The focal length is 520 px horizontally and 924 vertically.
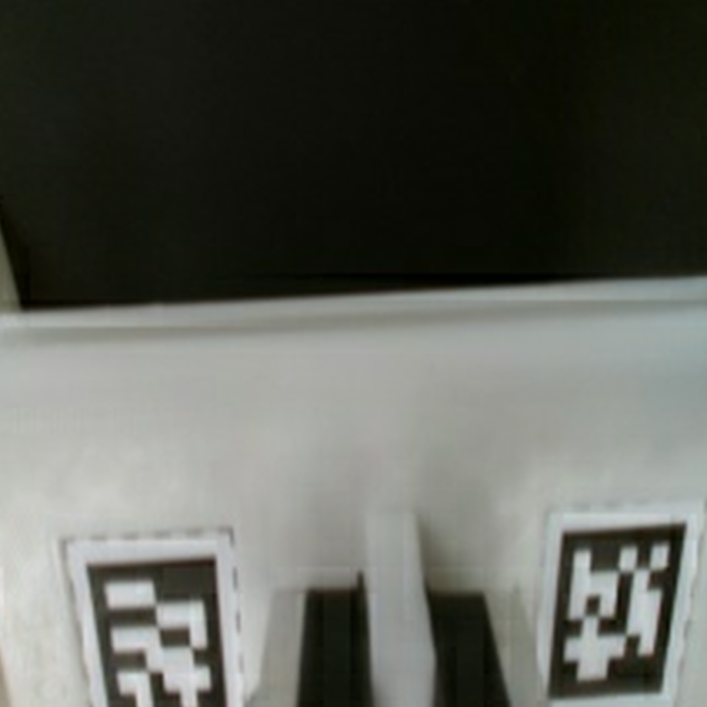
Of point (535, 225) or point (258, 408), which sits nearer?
point (258, 408)

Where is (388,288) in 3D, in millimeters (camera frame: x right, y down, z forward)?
(9, -9, 127)

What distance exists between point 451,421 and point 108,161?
83 mm

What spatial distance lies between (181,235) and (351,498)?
0.178 feet

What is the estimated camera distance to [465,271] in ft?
0.417

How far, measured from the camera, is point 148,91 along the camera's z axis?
0.118 metres

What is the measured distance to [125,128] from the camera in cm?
11.9

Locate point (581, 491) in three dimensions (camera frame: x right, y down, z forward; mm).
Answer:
(47, 16, 108)

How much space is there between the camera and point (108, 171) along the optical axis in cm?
12.1

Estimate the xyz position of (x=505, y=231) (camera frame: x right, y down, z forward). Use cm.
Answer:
(3.6, -1.6, 12.5)

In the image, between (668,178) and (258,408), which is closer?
(258,408)

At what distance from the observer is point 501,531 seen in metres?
0.110

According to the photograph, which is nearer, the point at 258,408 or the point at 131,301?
the point at 258,408

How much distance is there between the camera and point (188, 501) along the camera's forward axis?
107mm

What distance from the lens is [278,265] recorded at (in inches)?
4.96

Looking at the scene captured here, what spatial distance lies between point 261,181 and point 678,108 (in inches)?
3.77

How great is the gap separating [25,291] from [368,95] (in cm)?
8.5

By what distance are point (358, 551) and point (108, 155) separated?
0.075 metres

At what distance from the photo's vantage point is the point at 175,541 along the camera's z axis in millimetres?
109

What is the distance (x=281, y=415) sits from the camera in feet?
0.339

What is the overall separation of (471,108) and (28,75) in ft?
0.323
